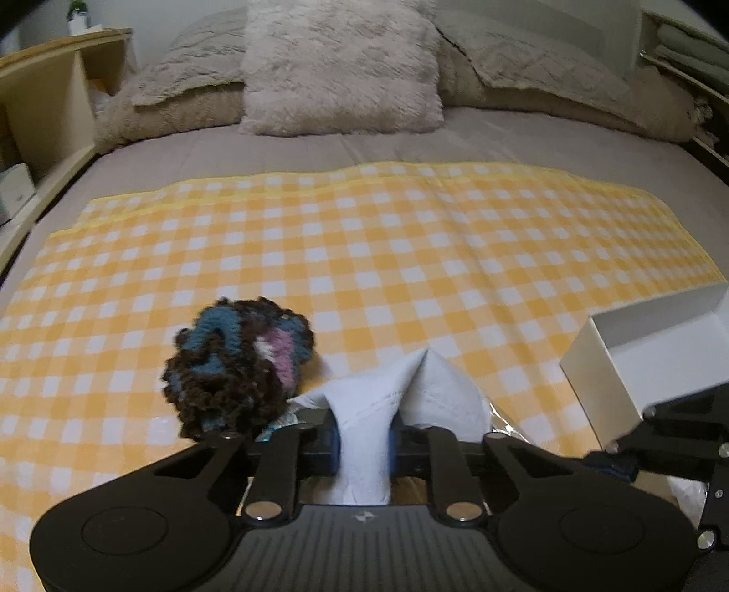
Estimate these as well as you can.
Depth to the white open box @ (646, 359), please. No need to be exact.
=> 219 mm
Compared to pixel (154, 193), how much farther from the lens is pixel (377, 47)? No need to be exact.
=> 54 mm
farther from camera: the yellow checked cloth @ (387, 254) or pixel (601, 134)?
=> pixel (601, 134)
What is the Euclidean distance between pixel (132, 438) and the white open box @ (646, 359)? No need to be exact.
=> 398 mm
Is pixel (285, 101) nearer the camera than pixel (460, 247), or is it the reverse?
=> pixel (460, 247)
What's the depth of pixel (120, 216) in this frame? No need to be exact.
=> 326 mm
